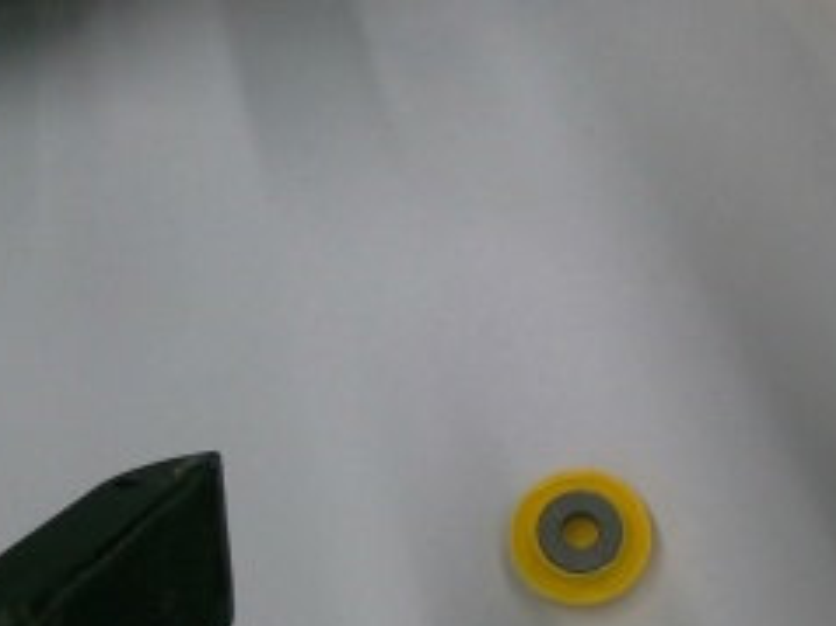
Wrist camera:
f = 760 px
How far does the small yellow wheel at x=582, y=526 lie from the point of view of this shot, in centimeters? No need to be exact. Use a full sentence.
From the lens, the small yellow wheel at x=582, y=526 is about 16cm away.
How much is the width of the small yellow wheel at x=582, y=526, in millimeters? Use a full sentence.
From the image, the width of the small yellow wheel at x=582, y=526 is estimated at 29mm.
